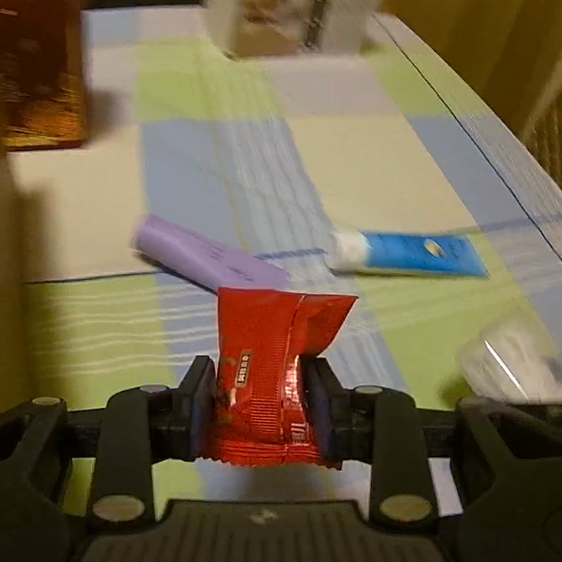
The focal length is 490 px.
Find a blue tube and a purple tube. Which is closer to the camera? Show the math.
Blue tube: at (409, 254), depth ≈ 36.2 cm
Purple tube: at (209, 261), depth ≈ 32.9 cm
Depths: 32.9 < 36.2
Closer: purple tube
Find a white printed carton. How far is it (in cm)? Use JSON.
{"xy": [291, 1], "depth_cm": 51.3}
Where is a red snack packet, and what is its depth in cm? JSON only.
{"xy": [268, 376], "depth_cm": 14.2}
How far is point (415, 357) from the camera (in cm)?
32.4
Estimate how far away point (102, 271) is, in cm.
33.0
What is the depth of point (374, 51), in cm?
62.8
